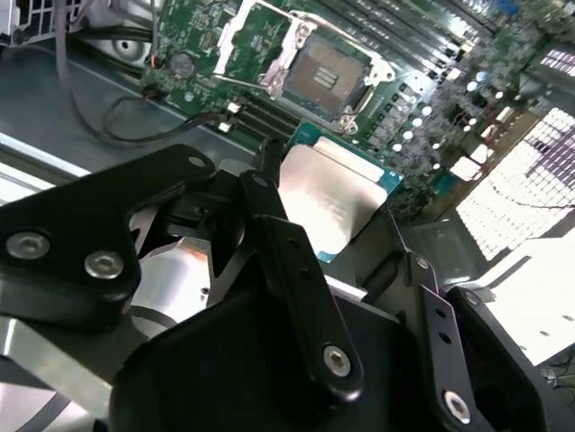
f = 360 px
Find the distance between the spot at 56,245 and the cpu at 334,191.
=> 0.102m
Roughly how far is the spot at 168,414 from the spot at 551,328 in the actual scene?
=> 0.623m
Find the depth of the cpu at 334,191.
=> 0.145m
